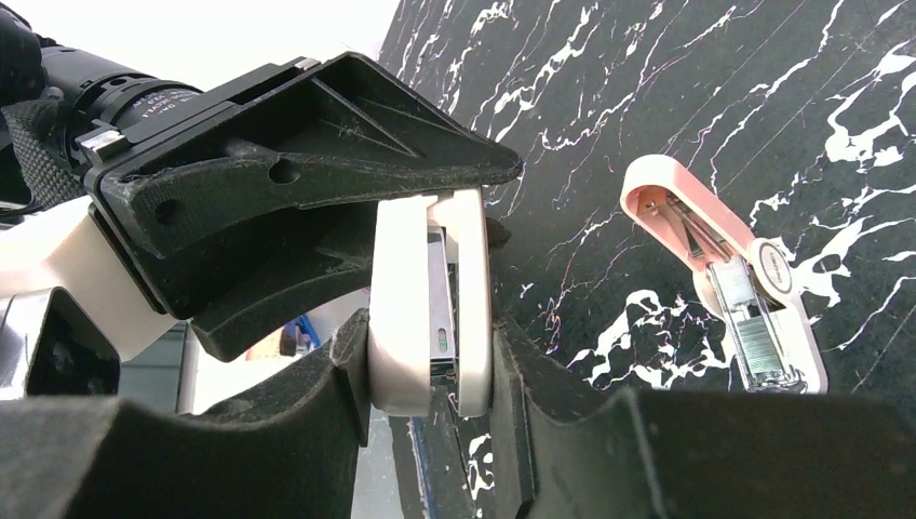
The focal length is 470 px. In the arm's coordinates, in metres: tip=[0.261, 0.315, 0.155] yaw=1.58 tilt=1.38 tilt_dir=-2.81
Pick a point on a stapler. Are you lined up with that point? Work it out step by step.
Stapler: pixel (745, 285)
Where the gripper would land if it went straight down: (693, 348)
Offset right in the picture ≈ 0.038 m
Offset up in the picture ≈ 0.019 m
Picture right, in the arm's axes = (cos(yaw), sin(yaw)) = (cos(1.58), sin(1.58)) = (-0.009, 1.000)
Picture up, in the arm's axes = (-sin(yaw), cos(yaw)) = (-1.000, -0.009)
Move = offset right × picture right + offset up × picture up = 0.038 × (-0.009, 1.000) + 0.019 × (-1.000, -0.009) = (-0.019, 0.038) m
Goal = tip + move = (0.261, 0.315) + (-0.019, 0.038) = (0.242, 0.353) m
Distance to move = √((-0.019)² + 0.038²) = 0.042 m
Lined up (within 0.02 m)? 0.042 ≥ 0.02, so no
